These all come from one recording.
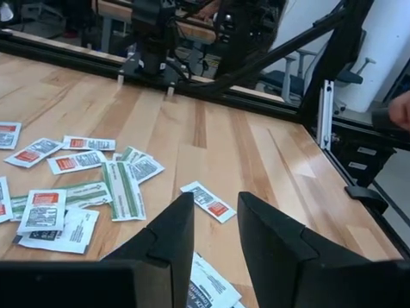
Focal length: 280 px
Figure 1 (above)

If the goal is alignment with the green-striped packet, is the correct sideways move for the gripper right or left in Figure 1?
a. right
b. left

b

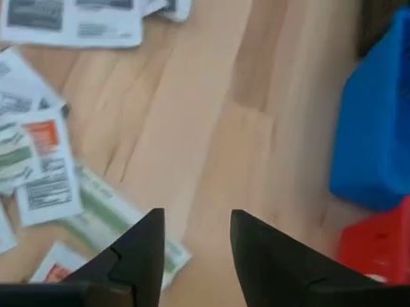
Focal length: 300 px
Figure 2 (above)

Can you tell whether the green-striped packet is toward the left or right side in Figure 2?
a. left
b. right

a

